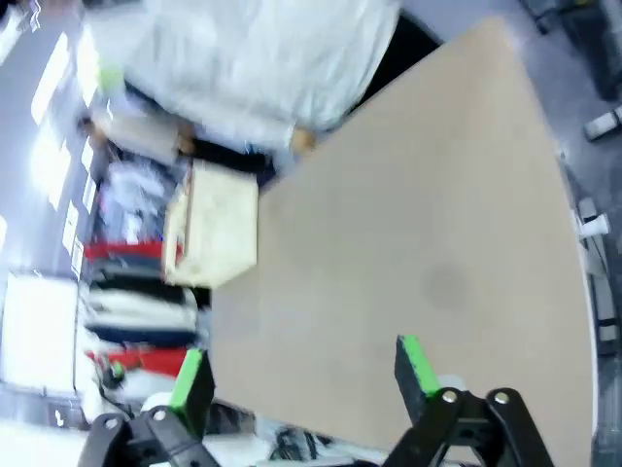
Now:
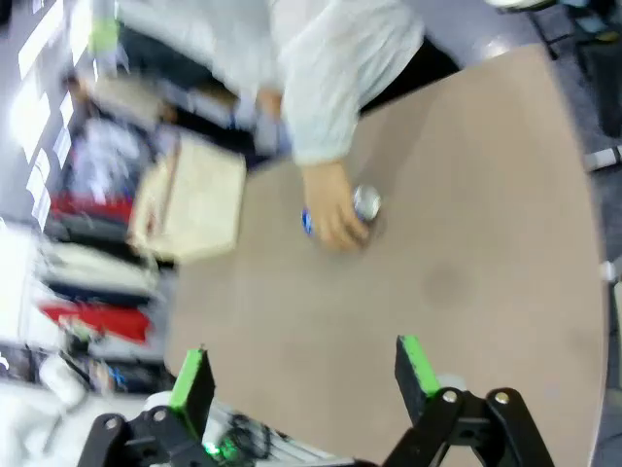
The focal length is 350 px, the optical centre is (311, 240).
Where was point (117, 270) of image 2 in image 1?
[156, 308]
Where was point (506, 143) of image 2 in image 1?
[467, 118]
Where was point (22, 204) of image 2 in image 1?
[57, 257]
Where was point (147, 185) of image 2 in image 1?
[170, 216]
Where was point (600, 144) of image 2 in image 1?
[598, 110]
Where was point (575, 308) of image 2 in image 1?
[552, 254]
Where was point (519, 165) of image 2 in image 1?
[481, 135]
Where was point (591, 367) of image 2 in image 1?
[578, 309]
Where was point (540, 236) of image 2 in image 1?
[508, 194]
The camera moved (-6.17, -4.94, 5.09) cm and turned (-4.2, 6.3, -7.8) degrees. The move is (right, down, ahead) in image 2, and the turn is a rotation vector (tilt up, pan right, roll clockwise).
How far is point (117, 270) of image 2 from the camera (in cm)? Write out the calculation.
In image 1: (156, 308)
Lens distortion: too large to triangulate
Depth by eye ≈ 181.5 cm
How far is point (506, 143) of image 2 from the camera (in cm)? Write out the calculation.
In image 1: (467, 118)
Lens distortion: too large to triangulate
Depth by eye ≈ 39.7 cm
